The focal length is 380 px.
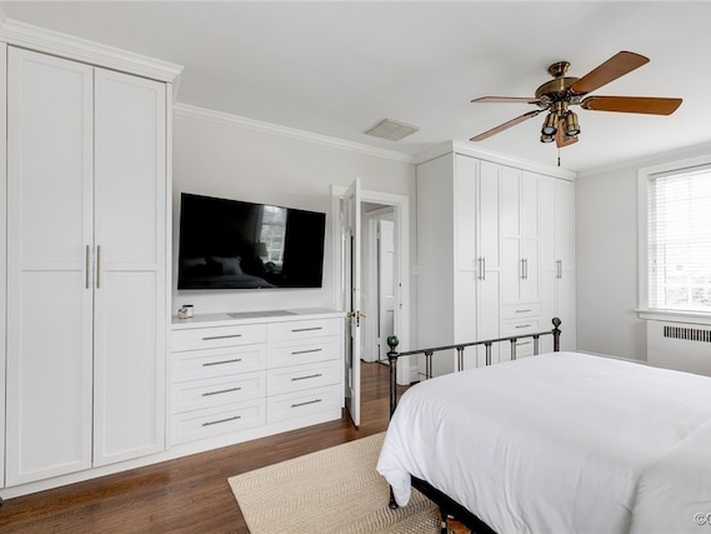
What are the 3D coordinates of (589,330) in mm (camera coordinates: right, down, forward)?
(3082, 839, 4871)

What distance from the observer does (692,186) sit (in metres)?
3.98

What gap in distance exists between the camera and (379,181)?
4172 millimetres

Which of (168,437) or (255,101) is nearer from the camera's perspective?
(168,437)

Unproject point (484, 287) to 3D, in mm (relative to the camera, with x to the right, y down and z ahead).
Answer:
(1423, 220, 4126)

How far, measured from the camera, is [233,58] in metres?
2.46

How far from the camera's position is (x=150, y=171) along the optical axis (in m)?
2.54

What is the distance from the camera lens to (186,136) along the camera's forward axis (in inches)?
125

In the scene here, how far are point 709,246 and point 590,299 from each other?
53.8 inches

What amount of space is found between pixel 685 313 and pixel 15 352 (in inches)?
224

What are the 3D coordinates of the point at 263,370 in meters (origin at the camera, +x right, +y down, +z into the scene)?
(-0.71, 0.80, 2.97)

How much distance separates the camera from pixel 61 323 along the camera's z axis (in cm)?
230

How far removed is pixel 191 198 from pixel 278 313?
1.14 meters

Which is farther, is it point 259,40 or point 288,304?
point 288,304

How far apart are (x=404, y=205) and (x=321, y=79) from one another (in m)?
1.93

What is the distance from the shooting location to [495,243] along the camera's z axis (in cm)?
424

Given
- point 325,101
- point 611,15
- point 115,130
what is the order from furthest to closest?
point 325,101 > point 115,130 > point 611,15

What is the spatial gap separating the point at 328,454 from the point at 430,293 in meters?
2.09

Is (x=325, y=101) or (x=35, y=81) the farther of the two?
(x=325, y=101)

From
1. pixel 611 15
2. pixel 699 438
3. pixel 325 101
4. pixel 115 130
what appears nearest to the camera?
pixel 699 438

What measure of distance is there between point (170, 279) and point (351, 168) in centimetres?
215

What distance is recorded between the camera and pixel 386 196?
4195 mm

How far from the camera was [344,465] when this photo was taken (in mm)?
2486
